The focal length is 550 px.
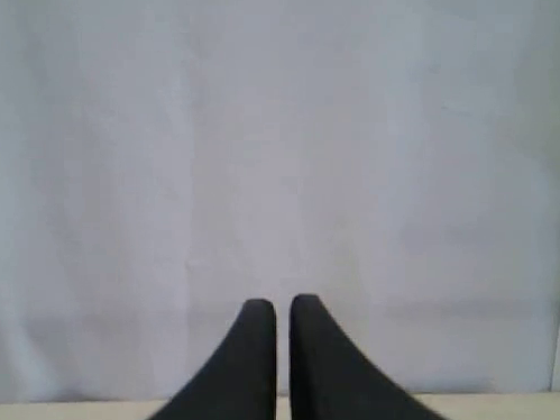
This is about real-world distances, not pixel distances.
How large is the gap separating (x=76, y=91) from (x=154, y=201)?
0.532 ft

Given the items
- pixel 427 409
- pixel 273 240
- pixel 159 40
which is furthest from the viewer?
pixel 273 240

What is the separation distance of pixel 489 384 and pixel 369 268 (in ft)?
0.731

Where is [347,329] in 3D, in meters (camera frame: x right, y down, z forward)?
(0.088, 0.156, 0.727)

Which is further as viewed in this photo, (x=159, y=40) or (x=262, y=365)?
(x=159, y=40)

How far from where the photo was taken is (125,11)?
648mm

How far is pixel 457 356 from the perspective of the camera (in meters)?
0.733

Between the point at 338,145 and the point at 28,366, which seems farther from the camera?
the point at 28,366

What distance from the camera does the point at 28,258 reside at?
71.1 cm

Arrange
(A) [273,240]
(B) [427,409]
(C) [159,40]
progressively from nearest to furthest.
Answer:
(B) [427,409], (C) [159,40], (A) [273,240]

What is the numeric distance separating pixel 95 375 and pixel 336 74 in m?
0.505

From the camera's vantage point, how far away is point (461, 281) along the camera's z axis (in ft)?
2.337

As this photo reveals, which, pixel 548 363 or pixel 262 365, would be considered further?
pixel 548 363

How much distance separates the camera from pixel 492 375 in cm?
73.7

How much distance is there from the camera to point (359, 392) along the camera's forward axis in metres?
0.077

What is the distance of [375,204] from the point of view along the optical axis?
69.3 centimetres

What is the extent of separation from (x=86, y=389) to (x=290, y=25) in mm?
545

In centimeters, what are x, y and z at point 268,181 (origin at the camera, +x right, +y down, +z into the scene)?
(-1.4, -3.6, 68.8)

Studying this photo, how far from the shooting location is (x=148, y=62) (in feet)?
2.165

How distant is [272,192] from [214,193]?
7.2 centimetres

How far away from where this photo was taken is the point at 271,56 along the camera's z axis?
0.657m

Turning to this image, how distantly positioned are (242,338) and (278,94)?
0.593 meters

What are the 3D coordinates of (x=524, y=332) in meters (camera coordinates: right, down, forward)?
(0.312, 0.157, 0.725)
